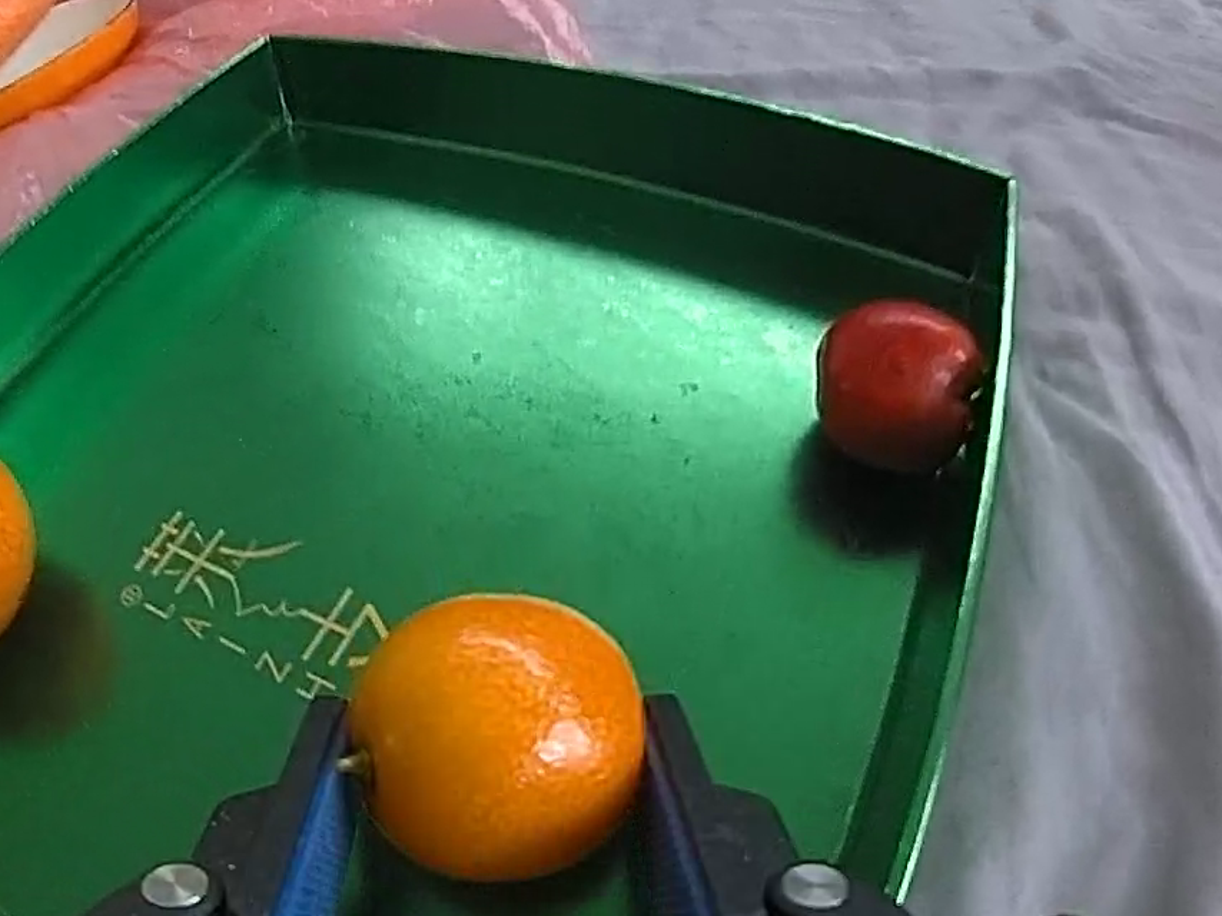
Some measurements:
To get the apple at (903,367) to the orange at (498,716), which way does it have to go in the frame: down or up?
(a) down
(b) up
(a)

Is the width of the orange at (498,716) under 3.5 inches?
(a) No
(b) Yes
(b)

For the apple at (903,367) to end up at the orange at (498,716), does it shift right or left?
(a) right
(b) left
(b)

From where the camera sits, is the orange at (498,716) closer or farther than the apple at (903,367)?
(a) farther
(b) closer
(b)

